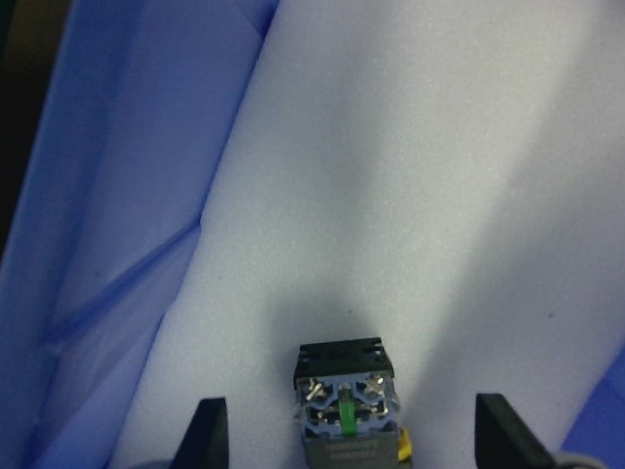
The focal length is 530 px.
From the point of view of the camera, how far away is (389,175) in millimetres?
198

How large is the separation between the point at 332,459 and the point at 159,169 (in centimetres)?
12.0

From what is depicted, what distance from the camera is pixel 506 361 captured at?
0.214 m

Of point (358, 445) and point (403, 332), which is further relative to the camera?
point (403, 332)

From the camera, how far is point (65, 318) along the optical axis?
0.337ft

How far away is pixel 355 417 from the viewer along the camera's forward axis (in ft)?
0.606

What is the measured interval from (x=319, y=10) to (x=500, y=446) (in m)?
0.150

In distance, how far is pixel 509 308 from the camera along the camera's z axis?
209 millimetres

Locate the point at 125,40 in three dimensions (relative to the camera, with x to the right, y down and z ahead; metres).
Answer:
(-0.030, -0.032, 0.085)

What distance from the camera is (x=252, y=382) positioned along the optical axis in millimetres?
217

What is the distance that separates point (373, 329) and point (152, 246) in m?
0.099

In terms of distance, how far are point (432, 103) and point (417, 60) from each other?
16mm

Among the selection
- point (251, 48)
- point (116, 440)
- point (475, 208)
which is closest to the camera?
point (251, 48)

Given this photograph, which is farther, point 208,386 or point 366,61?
point 208,386

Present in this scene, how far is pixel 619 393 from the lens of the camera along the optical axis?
0.671 feet

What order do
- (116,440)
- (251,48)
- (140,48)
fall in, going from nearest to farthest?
1. (140,48)
2. (251,48)
3. (116,440)

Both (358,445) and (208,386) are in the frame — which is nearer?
(358,445)

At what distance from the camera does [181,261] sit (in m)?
0.188

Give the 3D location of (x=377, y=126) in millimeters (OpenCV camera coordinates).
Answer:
(24, -40, 195)

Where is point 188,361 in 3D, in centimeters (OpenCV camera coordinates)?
(-5.0, 5.2, 21.5)

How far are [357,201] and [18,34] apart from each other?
153 mm

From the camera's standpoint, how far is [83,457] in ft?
0.553

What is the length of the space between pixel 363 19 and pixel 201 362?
0.146 m
